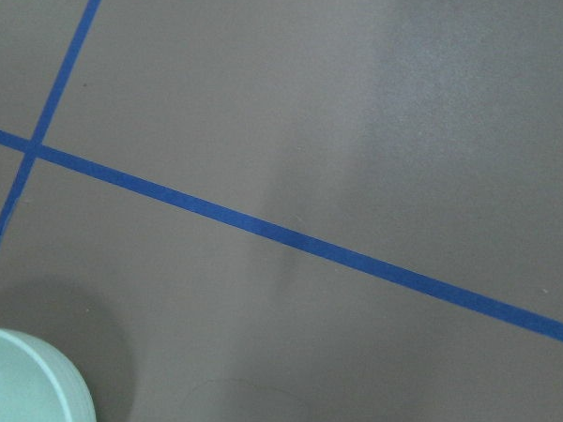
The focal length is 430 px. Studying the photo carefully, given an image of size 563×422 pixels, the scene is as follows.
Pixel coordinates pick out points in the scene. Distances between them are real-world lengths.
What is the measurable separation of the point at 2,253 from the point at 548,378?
0.37 m

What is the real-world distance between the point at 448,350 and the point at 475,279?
0.04m

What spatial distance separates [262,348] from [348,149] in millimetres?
139

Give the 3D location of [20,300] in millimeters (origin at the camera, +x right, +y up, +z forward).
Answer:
(-184, -63, 305)

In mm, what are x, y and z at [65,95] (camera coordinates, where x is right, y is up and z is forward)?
(-161, 86, 322)

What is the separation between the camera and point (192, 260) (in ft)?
0.94

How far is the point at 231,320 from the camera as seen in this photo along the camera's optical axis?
0.915 feet

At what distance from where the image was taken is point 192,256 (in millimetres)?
289

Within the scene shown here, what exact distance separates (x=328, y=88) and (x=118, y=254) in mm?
182

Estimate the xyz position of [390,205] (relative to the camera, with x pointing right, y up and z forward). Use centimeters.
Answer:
(6.9, 0.3, 27.2)

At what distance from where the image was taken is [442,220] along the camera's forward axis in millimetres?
265

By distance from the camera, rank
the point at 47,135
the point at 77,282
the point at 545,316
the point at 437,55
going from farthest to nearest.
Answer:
the point at 47,135, the point at 77,282, the point at 437,55, the point at 545,316

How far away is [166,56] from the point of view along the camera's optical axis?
31.2 cm

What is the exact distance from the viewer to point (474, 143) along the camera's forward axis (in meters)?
0.27

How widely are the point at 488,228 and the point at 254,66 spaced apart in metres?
0.18

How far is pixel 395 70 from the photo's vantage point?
0.28 metres

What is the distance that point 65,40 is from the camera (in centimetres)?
32.9

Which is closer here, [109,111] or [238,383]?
[238,383]

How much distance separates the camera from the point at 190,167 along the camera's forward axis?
297mm

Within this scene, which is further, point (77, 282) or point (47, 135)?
point (47, 135)

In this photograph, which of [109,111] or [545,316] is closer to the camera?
[545,316]

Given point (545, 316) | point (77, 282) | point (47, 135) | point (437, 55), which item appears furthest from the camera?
point (47, 135)

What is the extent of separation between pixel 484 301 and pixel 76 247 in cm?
26.9
